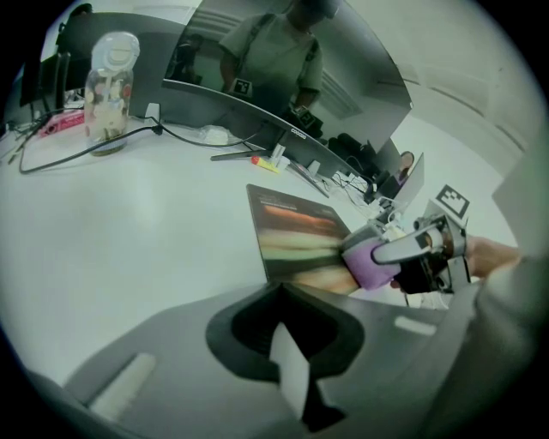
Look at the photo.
Input: Estimate depth: the surface at column 358, row 195.
1) 12 inches
2) 7 inches
3) 27 inches
4) 18 inches
Output: 3) 27 inches
Input: Tell me how far into the scene the surface at column 322, row 117 sits, measured from the camera.
1) 10 inches
2) 15 inches
Output: 1) 10 inches
Input: How far off is the surface at column 268, row 194 from whoever took this picture?
1) 28 inches
2) 9 inches
3) 16 inches
Output: 2) 9 inches
Input: Compared to the surface at column 261, row 251, how much farther from the lens is the surface at column 220, row 166?
1) 3 inches
2) 2 inches
Output: 1) 3 inches
Input: What's the distance from my viewpoint to the surface at column 266, row 226?
1) 2 inches
2) 6 inches
3) 3 inches
Output: 2) 6 inches
Input: Between the surface at column 322, row 117 and the surface at column 358, row 195, what's the distance?
1) 23 inches
2) 76 inches
3) 13 inches
4) 42 inches
Output: 1) 23 inches
Input: I want to know how far the surface at column 181, row 237 is from the camera.
1) 4 inches
2) 6 inches
Output: 1) 4 inches
Input: I need the actual distance from the surface at column 181, row 237 to the surface at column 220, row 166, not the on-screen one.
1) 13 inches
2) 6 inches
3) 24 inches
Output: 2) 6 inches
